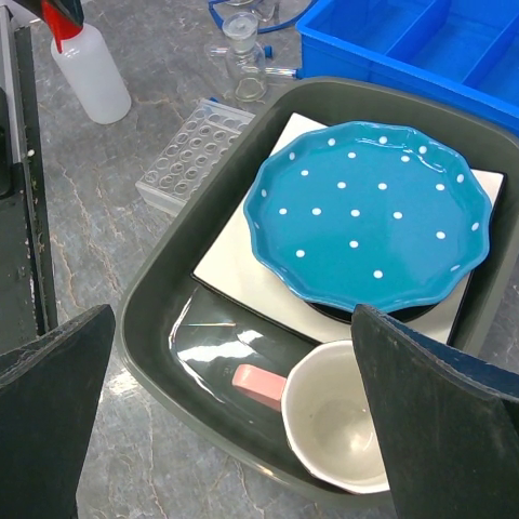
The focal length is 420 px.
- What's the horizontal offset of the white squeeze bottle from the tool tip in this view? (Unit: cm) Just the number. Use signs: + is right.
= -16.2
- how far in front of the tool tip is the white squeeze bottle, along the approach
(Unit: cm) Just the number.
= 38.1
